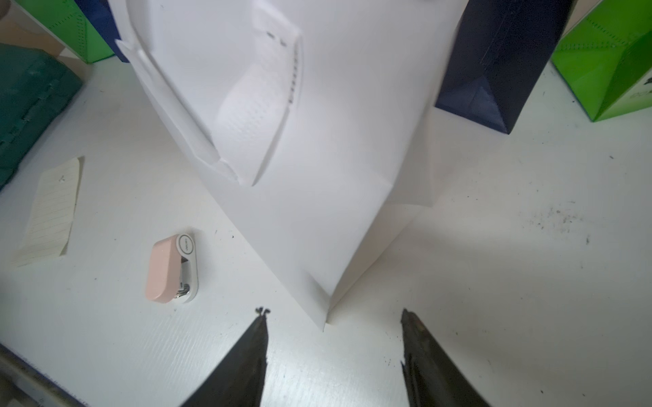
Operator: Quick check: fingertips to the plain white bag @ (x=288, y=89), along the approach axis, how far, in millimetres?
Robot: 18 millimetres.
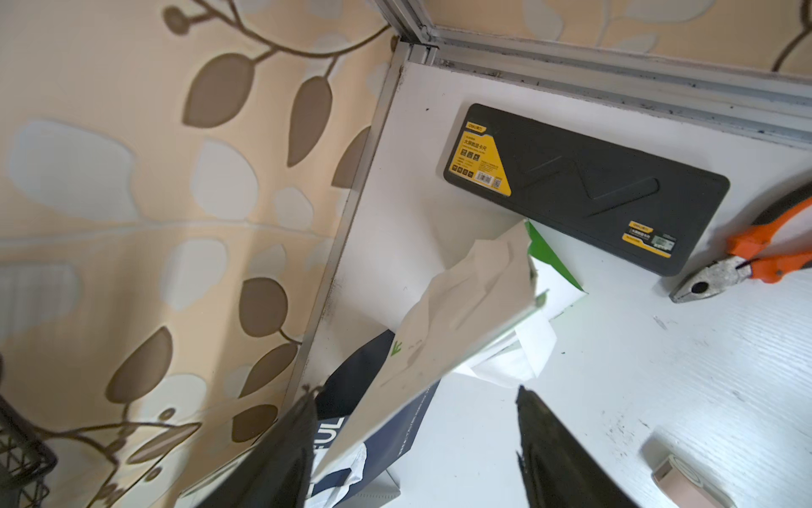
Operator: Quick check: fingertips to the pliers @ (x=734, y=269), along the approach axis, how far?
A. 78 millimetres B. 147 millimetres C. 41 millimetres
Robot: B.
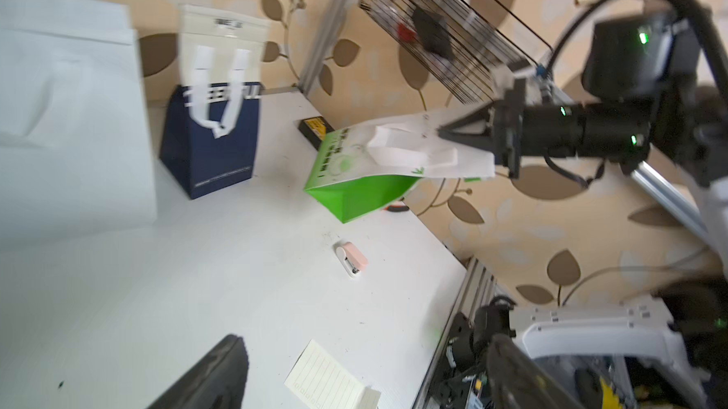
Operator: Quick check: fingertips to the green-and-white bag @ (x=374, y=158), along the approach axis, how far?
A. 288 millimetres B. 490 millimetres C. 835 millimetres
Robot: A.
